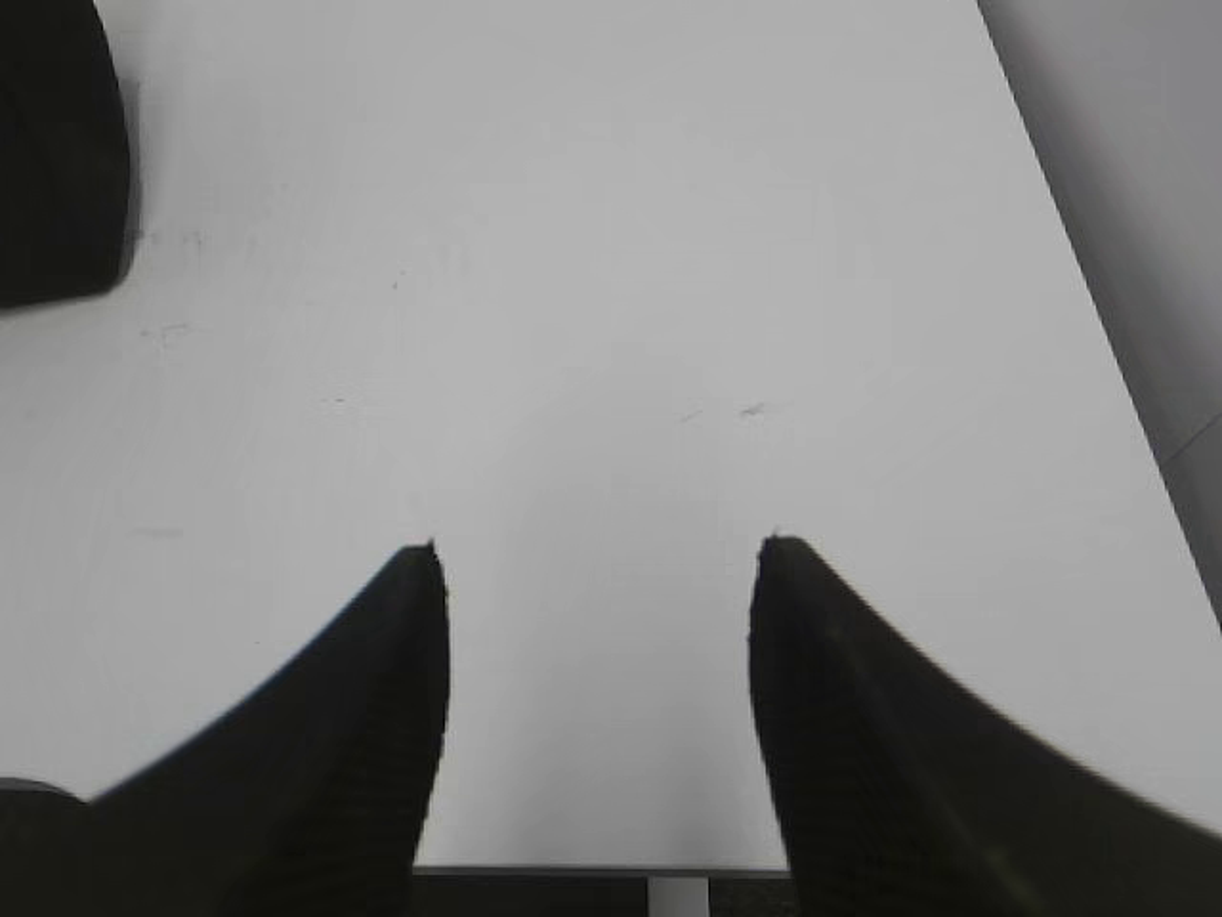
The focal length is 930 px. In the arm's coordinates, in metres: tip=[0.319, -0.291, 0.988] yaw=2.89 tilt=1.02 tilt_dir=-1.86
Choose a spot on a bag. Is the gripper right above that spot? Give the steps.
Bag: at (58, 161)
Spot straight below the gripper: (550, 886)
Offset right in the picture ≈ -0.204 m
Offset up in the picture ≈ 0.254 m
Picture right, in the arm's axes = (cos(yaw), sin(yaw)) = (cos(2.89), sin(2.89)) = (-0.969, 0.249)
Picture up, in the arm's axes = (-sin(yaw), cos(yaw)) = (-0.249, -0.969)
Move = offset right × picture right + offset up × picture up = -0.204 × (-0.969, 0.249) + 0.254 × (-0.249, -0.969) = (0.134, -0.297) m
Target = tip + move = (0.319, -0.291) + (0.134, -0.297) = (0.453, -0.588) m
Distance to move = √(0.134² + (-0.297)²) = 0.326 m
Lined up (within 0.02 m)? 0.326 ≥ 0.02, so no
